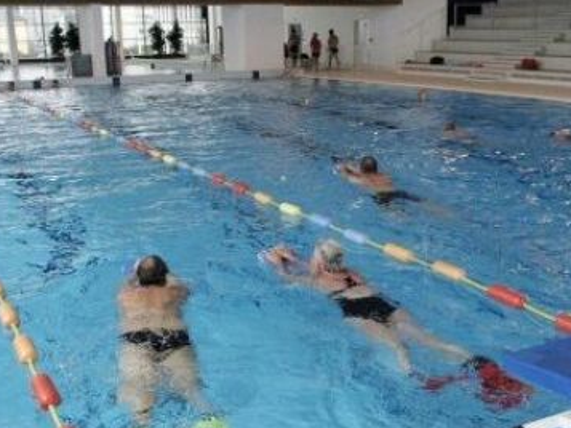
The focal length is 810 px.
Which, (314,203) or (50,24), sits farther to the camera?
(50,24)

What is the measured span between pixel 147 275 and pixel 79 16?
18.9 m

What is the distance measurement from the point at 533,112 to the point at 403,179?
5668mm

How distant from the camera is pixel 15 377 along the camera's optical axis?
4.48 metres

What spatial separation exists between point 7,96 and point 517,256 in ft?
50.4

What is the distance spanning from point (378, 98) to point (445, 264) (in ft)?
38.8

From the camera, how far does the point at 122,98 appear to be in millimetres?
18341

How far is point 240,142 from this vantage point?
11970mm

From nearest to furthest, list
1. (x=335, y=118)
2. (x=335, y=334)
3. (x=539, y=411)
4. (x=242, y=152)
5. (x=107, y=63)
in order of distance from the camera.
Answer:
1. (x=539, y=411)
2. (x=335, y=334)
3. (x=242, y=152)
4. (x=335, y=118)
5. (x=107, y=63)

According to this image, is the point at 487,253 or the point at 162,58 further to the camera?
the point at 162,58

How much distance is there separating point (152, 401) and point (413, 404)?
1262 millimetres

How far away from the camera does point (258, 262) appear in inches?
249

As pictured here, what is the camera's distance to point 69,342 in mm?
4902

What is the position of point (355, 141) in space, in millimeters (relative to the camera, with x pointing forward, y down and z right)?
(11868, -1057, 1030)

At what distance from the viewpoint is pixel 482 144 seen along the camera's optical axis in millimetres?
11246

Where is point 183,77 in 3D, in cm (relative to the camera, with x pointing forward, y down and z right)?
(2256, -369, -276)

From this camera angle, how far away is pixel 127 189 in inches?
358

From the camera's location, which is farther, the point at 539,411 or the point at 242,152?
the point at 242,152

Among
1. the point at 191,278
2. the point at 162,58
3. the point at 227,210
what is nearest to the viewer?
the point at 191,278

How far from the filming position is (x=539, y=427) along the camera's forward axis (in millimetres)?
2877

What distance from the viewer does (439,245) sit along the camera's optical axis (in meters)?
6.58

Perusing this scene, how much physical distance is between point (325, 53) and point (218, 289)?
2360cm

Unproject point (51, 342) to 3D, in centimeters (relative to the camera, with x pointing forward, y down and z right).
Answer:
(493, 77, -139)
